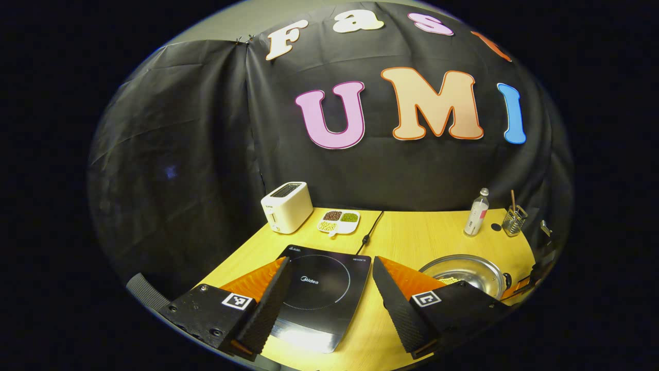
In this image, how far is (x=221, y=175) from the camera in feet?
1.987

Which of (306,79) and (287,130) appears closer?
(306,79)

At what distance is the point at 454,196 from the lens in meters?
0.528

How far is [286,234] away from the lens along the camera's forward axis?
0.601m

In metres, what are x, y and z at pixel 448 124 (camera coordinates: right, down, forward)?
(0.405, -0.246, 0.419)

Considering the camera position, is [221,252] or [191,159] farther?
[221,252]

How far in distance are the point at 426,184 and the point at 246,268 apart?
2.362 feet

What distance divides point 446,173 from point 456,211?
201 millimetres

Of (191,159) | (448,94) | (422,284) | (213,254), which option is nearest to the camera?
(422,284)

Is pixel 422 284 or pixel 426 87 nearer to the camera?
pixel 422 284

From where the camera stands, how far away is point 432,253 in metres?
0.383

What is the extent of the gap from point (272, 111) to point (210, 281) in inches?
31.89

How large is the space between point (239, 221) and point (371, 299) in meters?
0.677

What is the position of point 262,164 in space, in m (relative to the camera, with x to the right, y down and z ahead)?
(-0.340, -0.137, 0.767)

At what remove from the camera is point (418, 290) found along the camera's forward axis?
0.240ft

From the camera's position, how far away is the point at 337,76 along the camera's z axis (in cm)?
47.1

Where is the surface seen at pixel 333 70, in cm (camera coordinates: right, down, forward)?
(1.2, -49.7, 46.4)

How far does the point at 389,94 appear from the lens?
0.447 m

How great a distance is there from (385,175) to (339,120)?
0.290 metres

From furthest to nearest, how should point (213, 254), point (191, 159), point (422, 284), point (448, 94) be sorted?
point (213, 254) > point (191, 159) > point (448, 94) > point (422, 284)

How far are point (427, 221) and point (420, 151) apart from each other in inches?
11.54

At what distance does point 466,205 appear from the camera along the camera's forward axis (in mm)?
514

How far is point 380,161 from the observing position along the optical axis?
0.572 m
